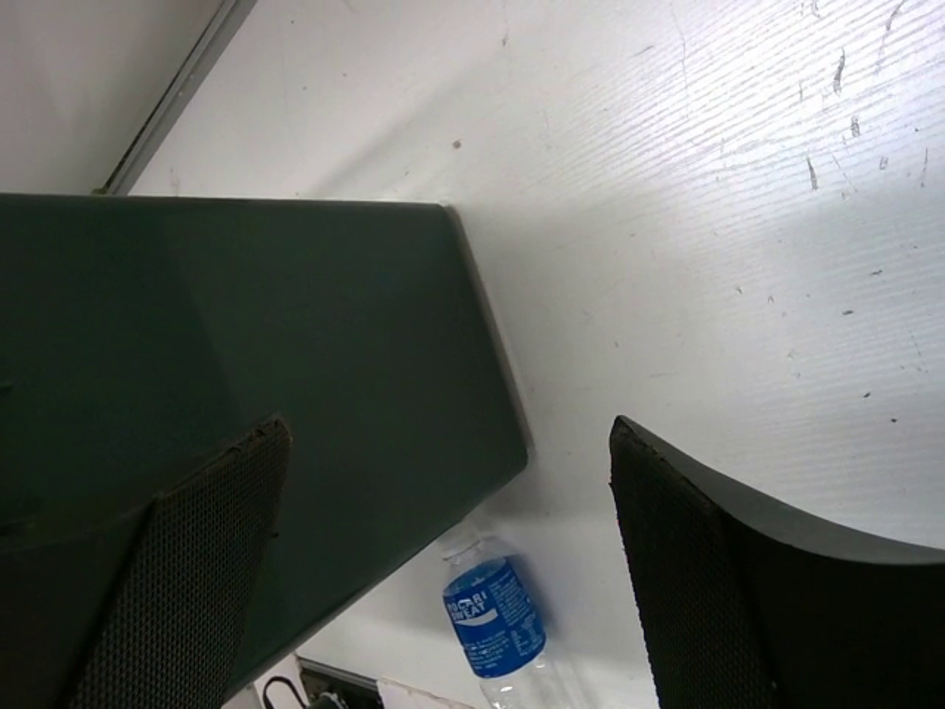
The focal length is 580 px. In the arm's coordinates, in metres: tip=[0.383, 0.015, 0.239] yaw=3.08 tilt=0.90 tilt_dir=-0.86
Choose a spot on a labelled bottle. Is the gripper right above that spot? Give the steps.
Labelled bottle: at (493, 613)
Spot straight below the gripper: (737, 304)
Offset right in the image ≈ -0.129 m
Offset up in the image ≈ -0.248 m
Image right, in the arm's axes = (cos(yaw), sin(yaw)) = (cos(3.08), sin(3.08)) = (-0.998, 0.062)
Image up, in the arm's axes = (-sin(yaw), cos(yaw)) = (-0.062, -0.998)
Move = offset right × image right + offset up × image up = -0.129 × (-0.998, 0.062) + (-0.248) × (-0.062, -0.998) = (0.144, 0.240) m
New position = tip + move = (0.383, 0.015) + (0.144, 0.240) = (0.527, 0.255) m
Length of the move = √(0.144² + 0.240²) = 0.280 m
Lined up (within 0.02 m)? 0.280 ≥ 0.02, so no
